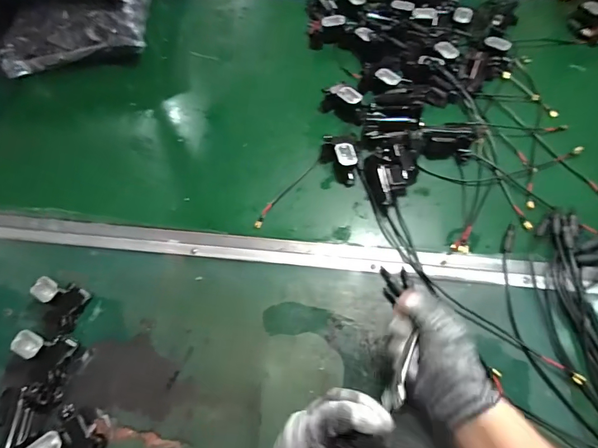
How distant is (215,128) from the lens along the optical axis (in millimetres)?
676

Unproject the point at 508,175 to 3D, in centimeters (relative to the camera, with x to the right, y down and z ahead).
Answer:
(32.4, -7.6, 57.5)

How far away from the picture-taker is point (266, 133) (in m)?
0.653

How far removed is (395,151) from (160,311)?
403mm

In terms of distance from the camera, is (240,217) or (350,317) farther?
(240,217)

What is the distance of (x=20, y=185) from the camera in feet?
2.488

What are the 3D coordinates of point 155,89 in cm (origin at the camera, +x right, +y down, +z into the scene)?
(-31.7, -29.6, 81.9)

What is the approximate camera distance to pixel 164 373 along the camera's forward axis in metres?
0.470

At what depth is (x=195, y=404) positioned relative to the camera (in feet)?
1.480

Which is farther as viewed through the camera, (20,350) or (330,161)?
(330,161)

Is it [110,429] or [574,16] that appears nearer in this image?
[110,429]

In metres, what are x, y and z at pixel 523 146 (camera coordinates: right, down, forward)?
(0.363, -0.125, 0.600)

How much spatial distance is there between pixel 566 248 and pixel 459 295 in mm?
158

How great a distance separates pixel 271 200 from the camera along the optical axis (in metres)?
0.585

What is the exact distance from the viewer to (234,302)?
0.507 meters

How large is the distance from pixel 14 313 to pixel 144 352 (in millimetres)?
202

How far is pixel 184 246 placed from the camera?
543 millimetres

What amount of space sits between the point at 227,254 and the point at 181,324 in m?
0.114

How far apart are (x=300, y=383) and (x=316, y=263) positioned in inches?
6.36

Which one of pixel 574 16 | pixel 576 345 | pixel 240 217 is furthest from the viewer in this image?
pixel 574 16

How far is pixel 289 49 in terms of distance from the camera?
746 mm

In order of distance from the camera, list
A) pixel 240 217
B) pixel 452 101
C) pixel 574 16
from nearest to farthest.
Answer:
pixel 240 217, pixel 452 101, pixel 574 16

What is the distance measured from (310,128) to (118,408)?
499 millimetres
